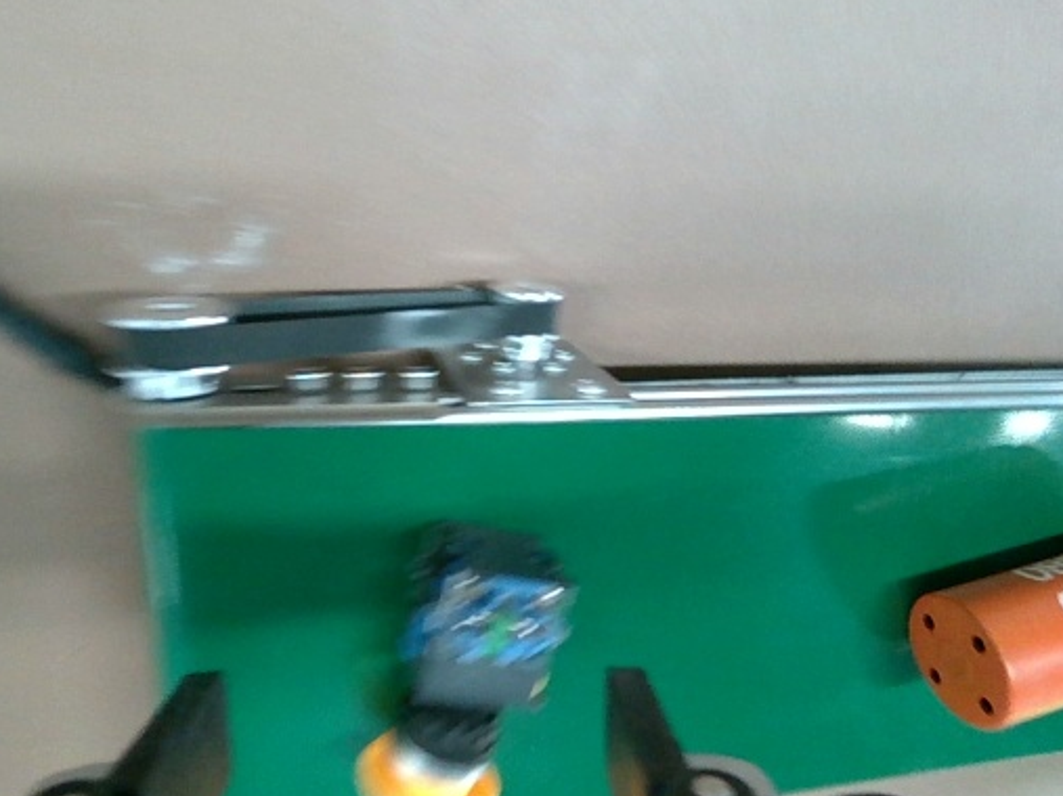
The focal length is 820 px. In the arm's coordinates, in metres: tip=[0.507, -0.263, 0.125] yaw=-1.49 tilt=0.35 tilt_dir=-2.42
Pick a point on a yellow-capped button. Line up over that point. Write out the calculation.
Yellow-capped button: pixel (464, 688)
Spot straight below the gripper: (380, 537)
Error right in the picture ≈ 0.017 m
Error up in the picture ≈ -0.036 m
Picture right, in the arm's axes = (cos(yaw), sin(yaw)) = (cos(-1.49), sin(-1.49)) = (0.081, -0.997)
Picture up, in the arm's axes = (-sin(yaw), cos(yaw)) = (0.997, 0.081)
Move = error right × picture right + error up × picture up = 0.017 × (0.081, -0.997) + (-0.036) × (0.997, 0.081) = (-0.035, -0.020) m
Target = tip + move = (0.507, -0.263) + (-0.035, -0.020) = (0.472, -0.283) m
Distance to move = √((-0.035)² + (-0.020)²) = 0.040 m
Already lined up (within 0.02 m)? 0.040 ≥ 0.02, so no
